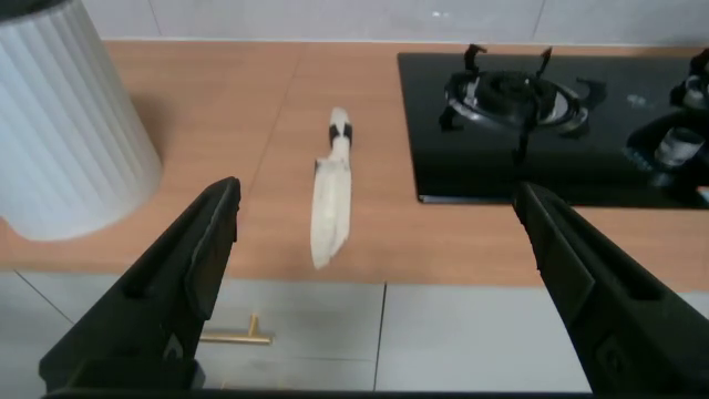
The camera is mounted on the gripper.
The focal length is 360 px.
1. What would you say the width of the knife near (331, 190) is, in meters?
0.039 meters, roughly.
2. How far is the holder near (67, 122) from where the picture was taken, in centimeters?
Estimated at 31.0 centimeters.
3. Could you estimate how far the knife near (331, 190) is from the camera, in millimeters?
The depth is 371 millimeters.
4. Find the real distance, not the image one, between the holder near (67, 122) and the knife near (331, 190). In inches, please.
9.4 inches or so.
